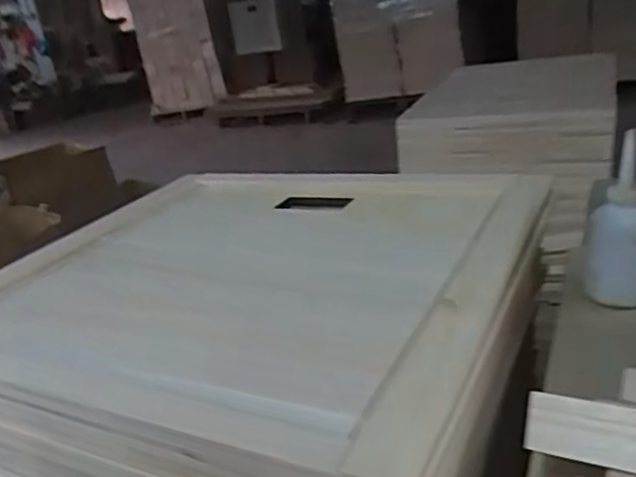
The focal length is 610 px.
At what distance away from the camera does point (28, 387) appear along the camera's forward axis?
16.30 inches

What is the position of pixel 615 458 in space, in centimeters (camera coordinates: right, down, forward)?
(17.1, 12.7, 36.3)

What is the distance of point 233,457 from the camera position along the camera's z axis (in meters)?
0.337

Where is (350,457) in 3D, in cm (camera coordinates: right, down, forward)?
(1.7, 11.2, 31.5)

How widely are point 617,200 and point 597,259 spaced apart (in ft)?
0.219

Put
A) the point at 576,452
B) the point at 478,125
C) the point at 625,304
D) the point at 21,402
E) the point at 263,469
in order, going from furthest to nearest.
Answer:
1. the point at 478,125
2. the point at 625,304
3. the point at 21,402
4. the point at 576,452
5. the point at 263,469

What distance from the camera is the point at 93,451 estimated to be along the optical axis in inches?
16.16

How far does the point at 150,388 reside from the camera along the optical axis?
40.1cm

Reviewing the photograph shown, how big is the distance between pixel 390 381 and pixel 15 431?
0.289 meters

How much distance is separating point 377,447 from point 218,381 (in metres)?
0.128

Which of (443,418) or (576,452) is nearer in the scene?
(443,418)

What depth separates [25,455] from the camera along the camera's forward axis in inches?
18.08

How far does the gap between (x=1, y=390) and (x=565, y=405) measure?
0.380 meters

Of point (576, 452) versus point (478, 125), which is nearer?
point (576, 452)

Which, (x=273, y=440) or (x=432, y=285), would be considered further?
(x=432, y=285)

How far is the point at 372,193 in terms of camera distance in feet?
2.322

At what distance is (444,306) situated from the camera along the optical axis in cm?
43.7

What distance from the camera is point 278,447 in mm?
325

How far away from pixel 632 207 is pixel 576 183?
0.806 meters

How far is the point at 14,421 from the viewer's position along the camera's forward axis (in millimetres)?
442

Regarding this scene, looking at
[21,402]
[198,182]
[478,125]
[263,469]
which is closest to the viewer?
[263,469]

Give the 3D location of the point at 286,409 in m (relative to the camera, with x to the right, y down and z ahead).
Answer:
(-0.019, 0.100, 0.360)

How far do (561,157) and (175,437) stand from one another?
1189mm
